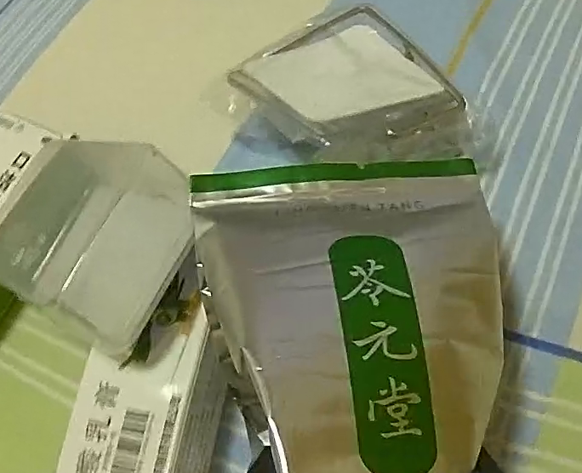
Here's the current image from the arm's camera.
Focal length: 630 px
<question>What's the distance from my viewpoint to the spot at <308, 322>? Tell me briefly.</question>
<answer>About 0.127m.</answer>
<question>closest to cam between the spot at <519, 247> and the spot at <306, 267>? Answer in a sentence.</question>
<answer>The spot at <306, 267> sits closer.</answer>
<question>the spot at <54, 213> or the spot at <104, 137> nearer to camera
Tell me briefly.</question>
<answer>Going with the spot at <54, 213>.</answer>
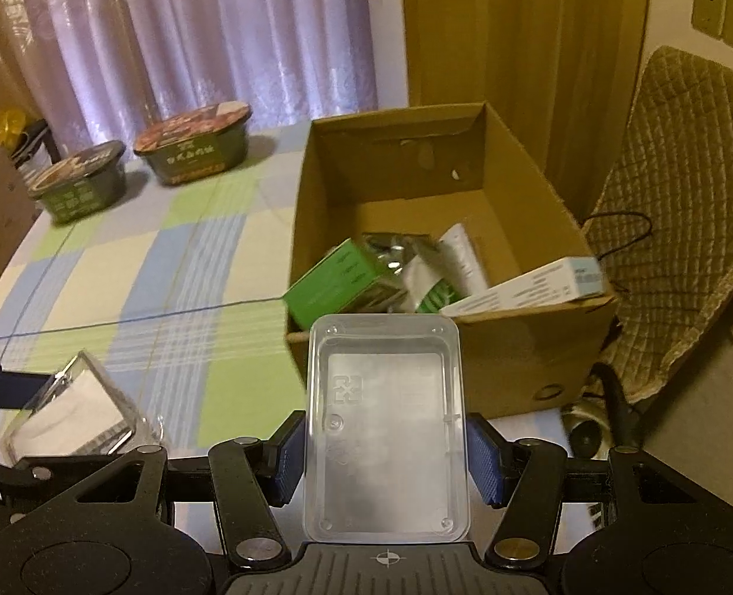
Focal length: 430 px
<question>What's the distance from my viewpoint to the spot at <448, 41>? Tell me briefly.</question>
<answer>About 0.688m.</answer>
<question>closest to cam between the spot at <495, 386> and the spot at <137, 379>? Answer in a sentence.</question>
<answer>The spot at <495, 386> sits closer.</answer>
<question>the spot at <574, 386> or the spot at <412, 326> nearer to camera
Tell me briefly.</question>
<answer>Going with the spot at <412, 326>.</answer>
